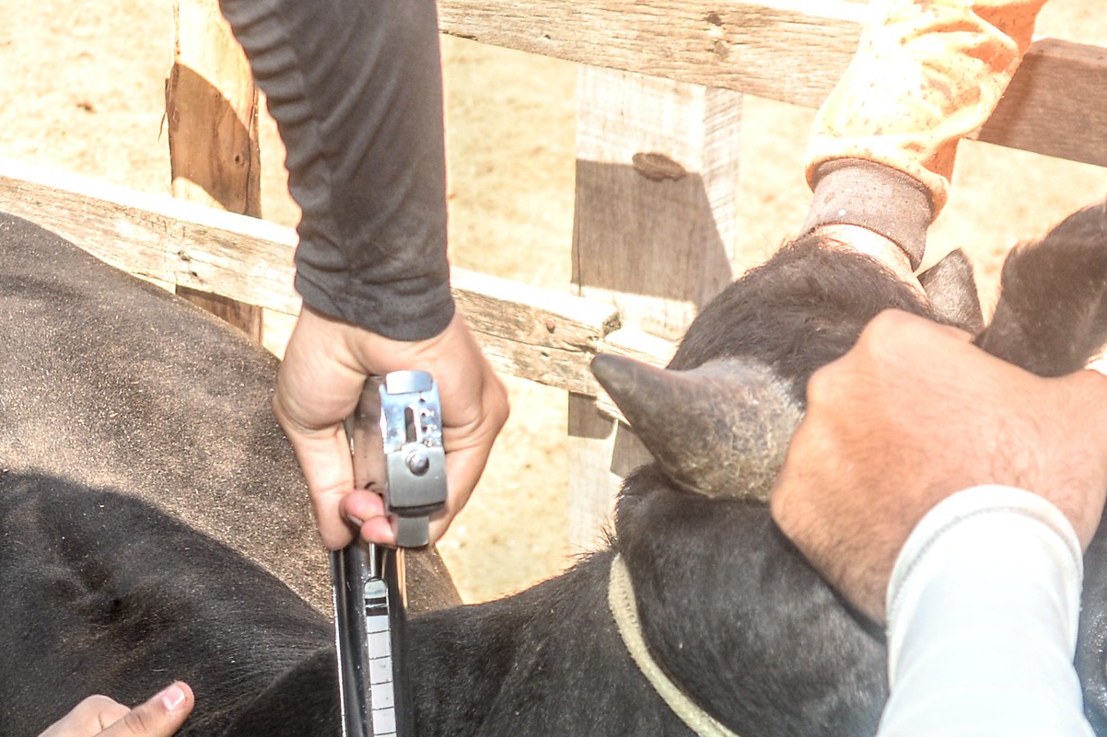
**Question:** nearer the camera? the vertical wooden fence post at (x=645, y=240) or the tan sleeve cuff
Tell me briefly.
**Answer:** It's the tan sleeve cuff.

**Question:** Distance of the weathered wood plank at (x=51, y=204) from the lens? Measure in feet. Roughly is fine. Tell me briefly.
**Answer:** Close to 7 feet.

**Question:** From this vantage point, how far off is the surface at (x=391, y=710)? Measure in feet. Roughly is fine. Tell me briefly.
**Answer:** Around 4 feet.

**Question:** Looking at this photo, what's the depth of the beige rope? Measure in feet. Roughly is fine. Tell me briefly.
**Answer:** It's roughly 4 feet from the lens.

